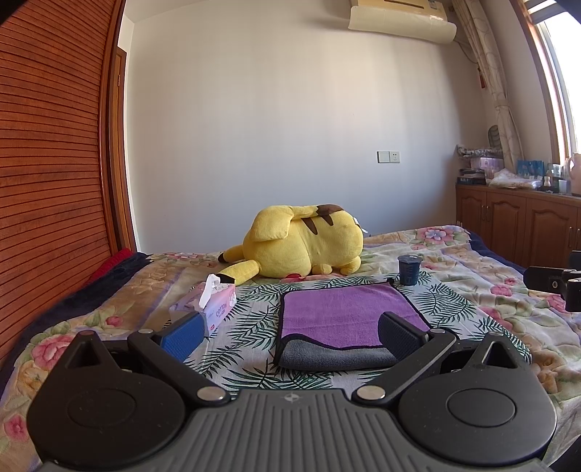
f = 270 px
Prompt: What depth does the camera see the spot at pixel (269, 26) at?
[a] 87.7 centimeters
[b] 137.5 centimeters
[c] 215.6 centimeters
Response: [b]

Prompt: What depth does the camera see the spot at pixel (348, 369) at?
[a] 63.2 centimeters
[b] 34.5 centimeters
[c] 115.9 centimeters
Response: [b]

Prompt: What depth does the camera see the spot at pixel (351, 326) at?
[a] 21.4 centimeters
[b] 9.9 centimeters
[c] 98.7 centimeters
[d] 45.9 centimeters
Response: [d]

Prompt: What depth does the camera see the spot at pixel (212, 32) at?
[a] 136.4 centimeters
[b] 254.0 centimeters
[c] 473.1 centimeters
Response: [a]

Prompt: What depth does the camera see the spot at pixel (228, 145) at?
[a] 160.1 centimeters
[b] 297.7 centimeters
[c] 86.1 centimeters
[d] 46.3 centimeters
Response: [a]

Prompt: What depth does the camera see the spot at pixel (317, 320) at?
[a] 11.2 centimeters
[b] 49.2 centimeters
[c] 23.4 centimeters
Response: [b]

